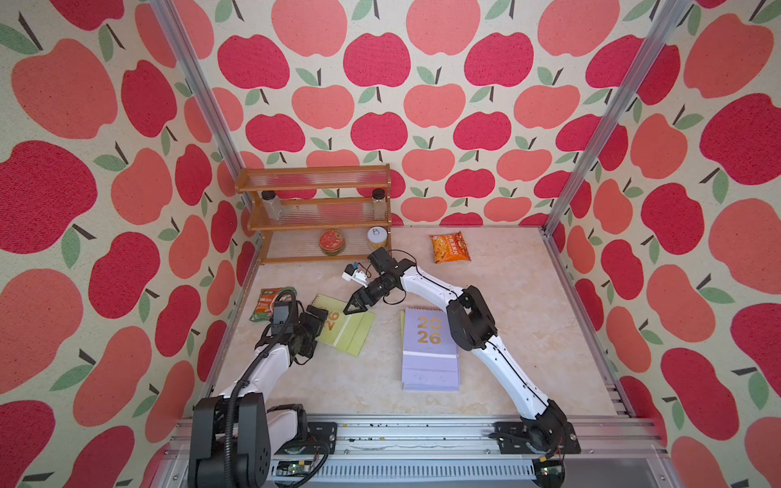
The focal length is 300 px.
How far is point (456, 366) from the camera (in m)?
0.815
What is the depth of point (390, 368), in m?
0.871
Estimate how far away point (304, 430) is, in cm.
68.3
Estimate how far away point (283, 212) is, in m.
1.062
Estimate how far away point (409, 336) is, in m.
0.849
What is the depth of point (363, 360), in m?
0.890
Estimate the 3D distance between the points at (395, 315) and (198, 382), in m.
0.606
